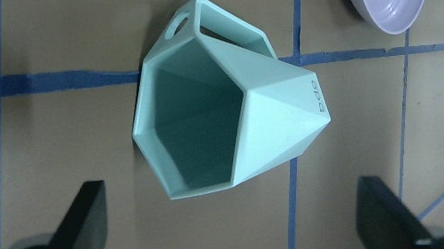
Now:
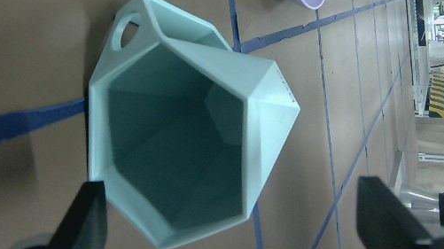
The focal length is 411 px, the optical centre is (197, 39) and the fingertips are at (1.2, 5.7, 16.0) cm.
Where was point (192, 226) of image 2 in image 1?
[201, 187]
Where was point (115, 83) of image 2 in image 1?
[163, 65]
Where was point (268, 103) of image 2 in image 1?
[278, 103]
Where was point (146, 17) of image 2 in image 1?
[192, 16]
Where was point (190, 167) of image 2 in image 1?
[218, 147]
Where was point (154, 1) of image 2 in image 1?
[206, 4]
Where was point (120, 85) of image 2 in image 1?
[167, 67]
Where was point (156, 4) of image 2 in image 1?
[207, 8]
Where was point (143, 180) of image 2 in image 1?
[175, 146]
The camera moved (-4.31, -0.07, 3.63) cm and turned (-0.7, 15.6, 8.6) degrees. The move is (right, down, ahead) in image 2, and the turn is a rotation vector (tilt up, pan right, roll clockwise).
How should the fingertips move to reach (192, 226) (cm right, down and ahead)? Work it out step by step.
Same point in image 1: (201, 187)
Lens distortion: small
Without the rotation = (201, 187) rotated by (0.7, -15.6, -8.6) degrees = (110, 192)
Shift in x = 110 − 192 = -82 px
Pixels from centre = 110 − 197 = -87 px
Depth = (focal length × move right − pixels from centre × move ahead) ÷ shift = (411 × (-4.31) − (-87) × 3.63) ÷ (-82) = (-1771.41 − (-315.81)) ÷ (-82) = -1455.6 ÷ (-82) = 17.8 cm
Right of the camera = (x − centre x) × depth ÷ focal length = (192 − 197) × 17.8 ÷ 411 = -0.2 cm
Down from the camera = (y − centre y) × depth ÷ focal length = (226 − 39) × 17.8 ÷ 411 = 8.1 cm
From the fingertips = (right, down, depth) − fingertips = (-0.2, 8.1, 17.8) − (1.2, 5.7, 16.0) = (-1.4, 2.4, 1.8) cm
Between the fingers? no
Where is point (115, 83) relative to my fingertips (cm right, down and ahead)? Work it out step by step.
Same point in image 1: (163, 65)
Lens distortion: small
Without the rotation = (163, 65) rotated by (0.7, -15.6, -8.6) degrees = (50, 75)
Shift in x = 50 − 115 = -65 px
Pixels from centre = 50 − 197 = -147 px
Depth = (focal length × move right − pixels from centre × move ahead) ÷ shift = (411 × (-4.31) − (-147) × 3.63) ÷ (-65) = (-1771.41 − (-533.61)) ÷ (-65) = -1237.8 ÷ (-65) = 19.0 cm
Right of the camera = (x − centre x) × depth ÷ focal length = (115 − 197) × 19.0 ÷ 411 = -3.8 cm
Down from the camera = (y − centre y) × depth ÷ focal length = (83 − 39) × 19.0 ÷ 411 = 2.0 cm
From the fingertips = (right, down, depth) − fingertips = (-3.8, 2.0, 19.0) − (1.2, 5.7, 16.0) = (-5.0, -3.7, 3.0) cm
Between the fingers? no
